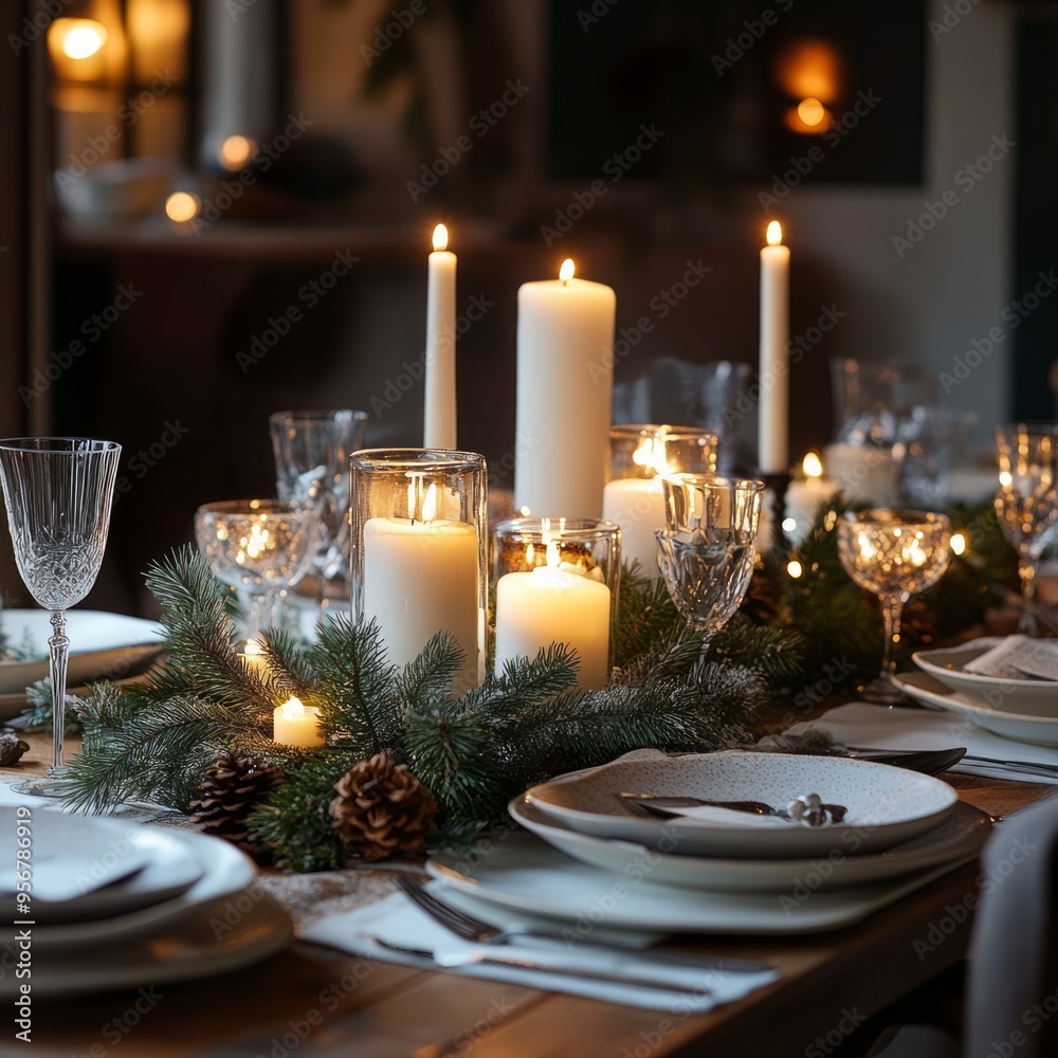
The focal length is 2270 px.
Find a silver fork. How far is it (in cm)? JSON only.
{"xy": [555, 944], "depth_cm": 110.3}
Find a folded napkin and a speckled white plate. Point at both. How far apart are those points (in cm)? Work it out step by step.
Folded napkin: pixel (555, 960), depth ≈ 108.4 cm
Speckled white plate: pixel (770, 870), depth ≈ 113.1 cm
Offset in the image plane ≈ 11.3 cm
Depth offset = 113.1 - 108.4 = 4.7 cm
Distance = sqrt(offset in the image plane^2 + depth offset^2) = sqrt(11.3^2 + 4.7^2) = 12.2 cm
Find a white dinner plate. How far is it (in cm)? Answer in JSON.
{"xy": [646, 900], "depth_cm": 113.8}
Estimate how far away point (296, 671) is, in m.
1.371
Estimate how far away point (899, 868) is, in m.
1.166
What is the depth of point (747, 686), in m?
1.408
